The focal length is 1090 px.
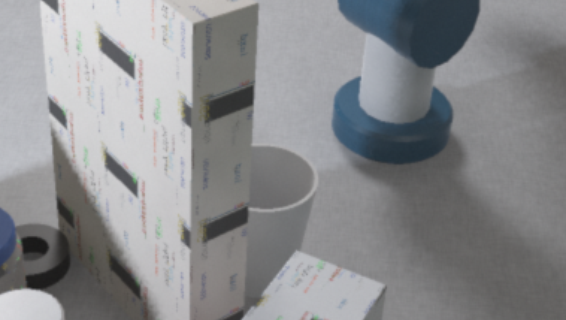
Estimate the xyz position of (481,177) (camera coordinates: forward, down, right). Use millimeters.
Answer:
(1094, 17, 200)

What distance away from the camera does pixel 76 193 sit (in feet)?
3.00

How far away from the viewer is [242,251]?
820 mm

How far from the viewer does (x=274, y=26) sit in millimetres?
1309

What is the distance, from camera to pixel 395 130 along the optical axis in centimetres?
108.9

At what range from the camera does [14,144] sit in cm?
109.4

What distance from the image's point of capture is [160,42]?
710mm

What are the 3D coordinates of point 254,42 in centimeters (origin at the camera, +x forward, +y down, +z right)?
(71.2, -7.6, -1.8)

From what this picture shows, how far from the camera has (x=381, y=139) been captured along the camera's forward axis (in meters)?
1.08

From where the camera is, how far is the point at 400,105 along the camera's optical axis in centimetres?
108.7

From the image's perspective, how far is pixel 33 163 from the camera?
1071 mm
